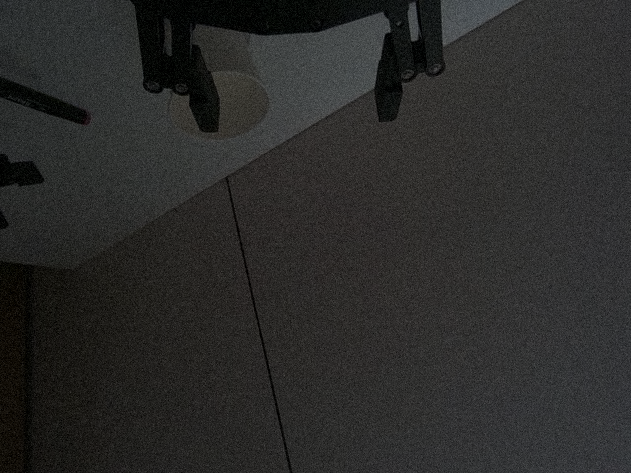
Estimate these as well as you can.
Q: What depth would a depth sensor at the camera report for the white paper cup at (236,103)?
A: approximately 377 mm
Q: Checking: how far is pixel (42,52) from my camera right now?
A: approximately 364 mm
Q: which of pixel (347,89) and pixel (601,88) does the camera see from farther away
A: pixel (347,89)
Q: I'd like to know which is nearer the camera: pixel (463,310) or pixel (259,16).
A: pixel (259,16)
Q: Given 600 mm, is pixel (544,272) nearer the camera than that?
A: yes
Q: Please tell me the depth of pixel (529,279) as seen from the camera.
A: approximately 407 mm
